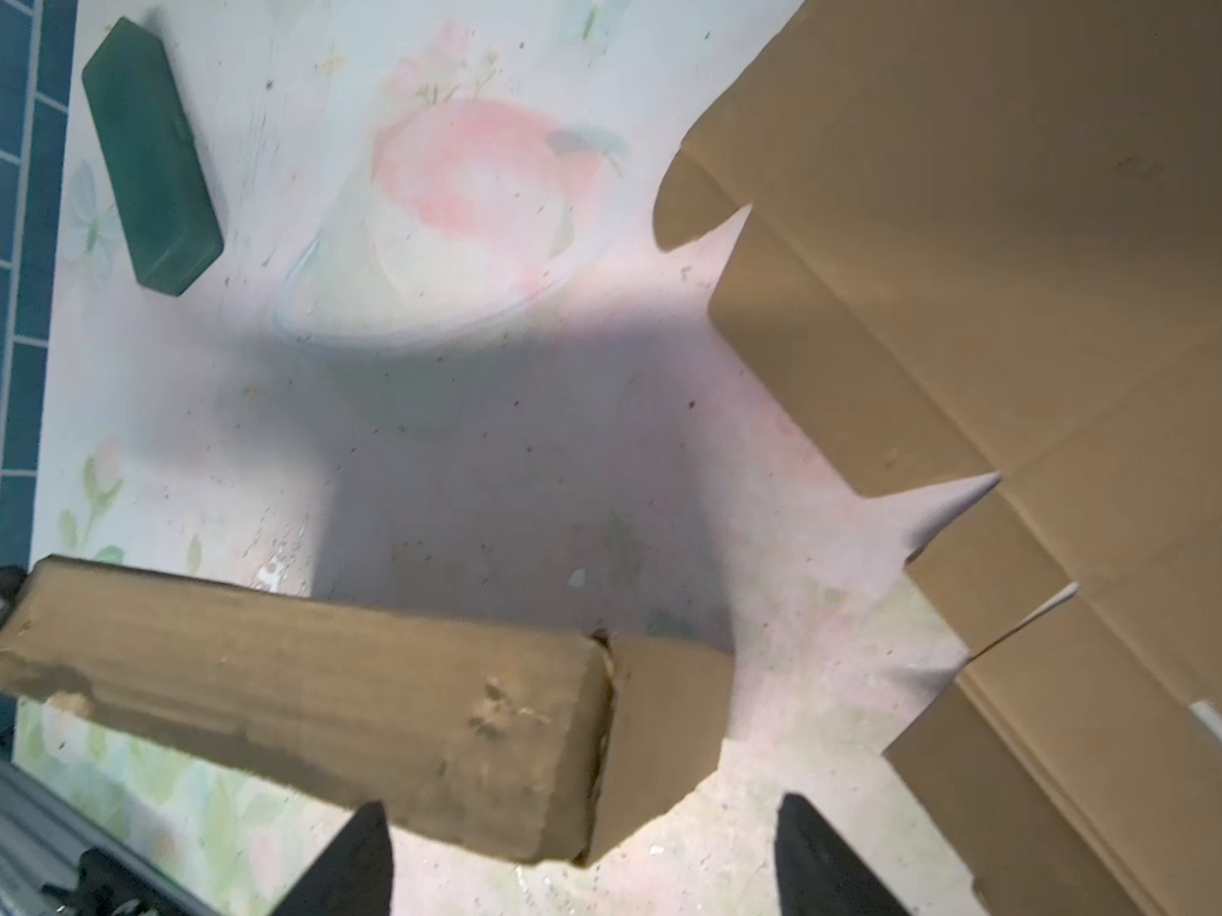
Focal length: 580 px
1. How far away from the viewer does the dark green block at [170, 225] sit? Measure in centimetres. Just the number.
42.8
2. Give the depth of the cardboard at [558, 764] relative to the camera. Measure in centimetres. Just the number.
13.7
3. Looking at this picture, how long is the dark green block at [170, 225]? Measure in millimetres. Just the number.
203
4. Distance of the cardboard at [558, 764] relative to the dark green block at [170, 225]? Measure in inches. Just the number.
19.0
